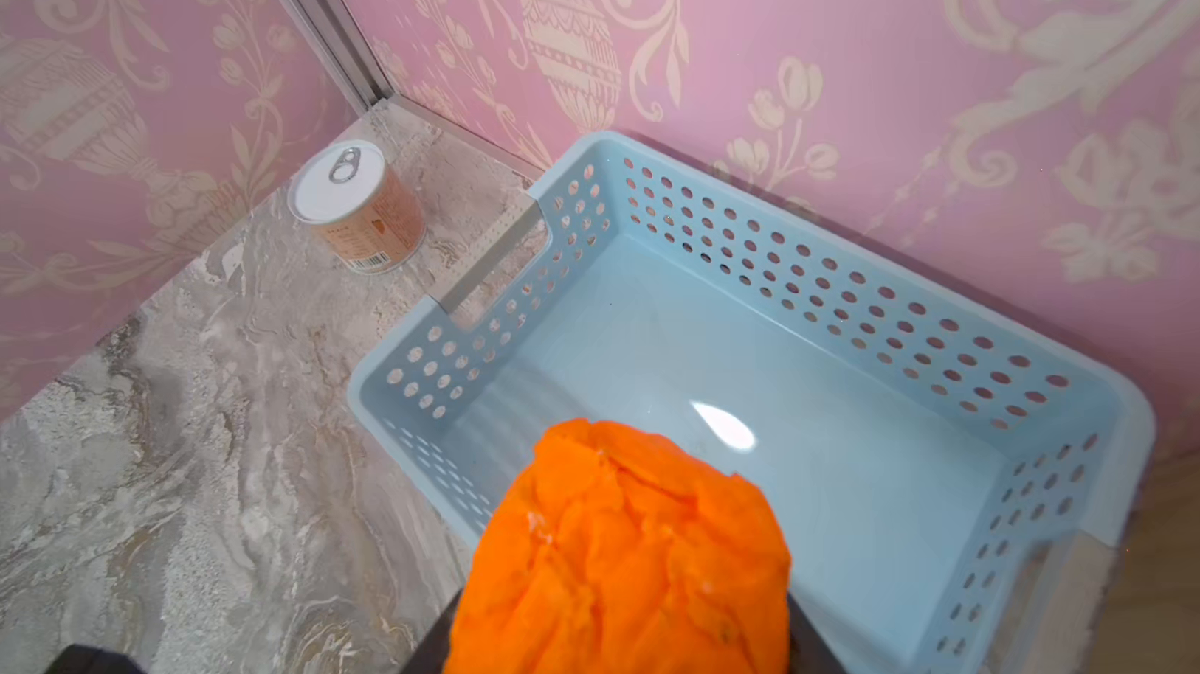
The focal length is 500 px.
**Question:** Please check if the container at [348, 197]'s width goes beyond 2 inches.
**Answer:** Yes.

